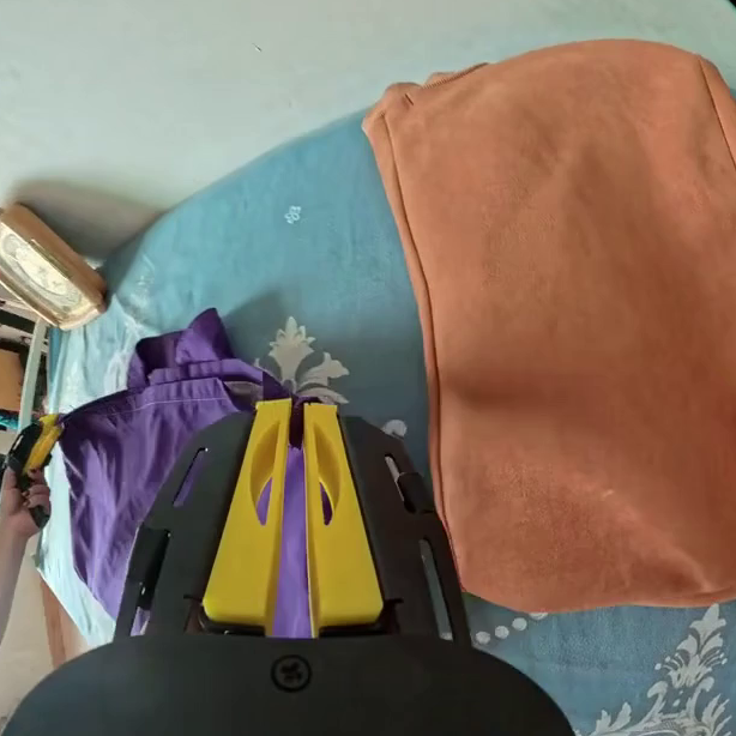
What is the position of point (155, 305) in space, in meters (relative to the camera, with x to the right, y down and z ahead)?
(-0.419, -0.141, 0.585)

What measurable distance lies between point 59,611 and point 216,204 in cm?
402.5

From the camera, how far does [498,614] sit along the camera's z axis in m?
0.237

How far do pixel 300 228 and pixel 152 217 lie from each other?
19.96 inches

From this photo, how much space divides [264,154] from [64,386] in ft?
3.093

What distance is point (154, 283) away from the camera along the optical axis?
0.606m

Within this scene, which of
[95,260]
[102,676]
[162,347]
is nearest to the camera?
[102,676]

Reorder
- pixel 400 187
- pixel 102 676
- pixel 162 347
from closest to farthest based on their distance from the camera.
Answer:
pixel 102 676 → pixel 400 187 → pixel 162 347

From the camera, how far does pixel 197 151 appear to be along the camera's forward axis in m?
0.511

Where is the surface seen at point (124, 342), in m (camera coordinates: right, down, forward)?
(-0.536, -0.076, 0.621)

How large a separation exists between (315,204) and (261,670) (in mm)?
496

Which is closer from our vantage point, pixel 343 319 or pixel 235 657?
pixel 235 657

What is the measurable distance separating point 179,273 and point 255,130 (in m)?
0.301

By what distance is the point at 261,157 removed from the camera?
1.748 ft

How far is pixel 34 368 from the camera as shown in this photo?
0.799m

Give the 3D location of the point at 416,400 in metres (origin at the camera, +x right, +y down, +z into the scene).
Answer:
(0.048, 0.031, 0.326)

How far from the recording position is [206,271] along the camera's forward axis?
524 millimetres

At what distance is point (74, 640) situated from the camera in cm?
160.0

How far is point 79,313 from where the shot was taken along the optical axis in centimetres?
76.5

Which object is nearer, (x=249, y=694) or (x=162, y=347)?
(x=249, y=694)

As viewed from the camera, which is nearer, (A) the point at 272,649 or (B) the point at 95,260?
(A) the point at 272,649

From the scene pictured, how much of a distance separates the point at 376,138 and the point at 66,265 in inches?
30.29

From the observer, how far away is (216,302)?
1.609 ft
